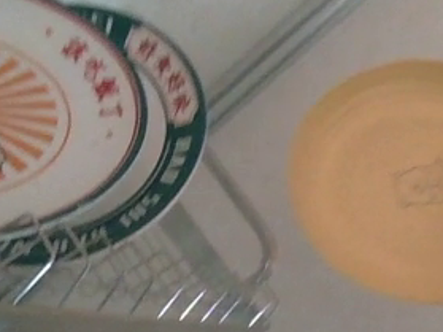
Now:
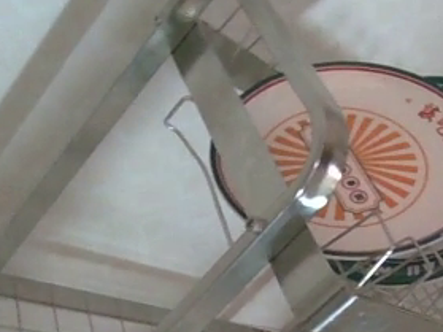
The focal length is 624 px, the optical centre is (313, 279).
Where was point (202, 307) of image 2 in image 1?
out of view
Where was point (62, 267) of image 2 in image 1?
out of view
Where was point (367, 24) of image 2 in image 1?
out of view
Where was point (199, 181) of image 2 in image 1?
out of view
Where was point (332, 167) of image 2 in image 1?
out of view
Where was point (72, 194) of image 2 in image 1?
out of view
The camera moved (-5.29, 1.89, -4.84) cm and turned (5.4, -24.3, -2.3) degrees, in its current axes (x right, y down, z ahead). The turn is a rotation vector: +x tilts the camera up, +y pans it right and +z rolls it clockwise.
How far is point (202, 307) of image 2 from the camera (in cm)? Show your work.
In image 1: out of view, so can't triangulate
Depth ≈ 33.0 cm
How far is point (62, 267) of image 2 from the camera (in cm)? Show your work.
In image 1: out of view, so can't triangulate
Depth ≈ 66.1 cm
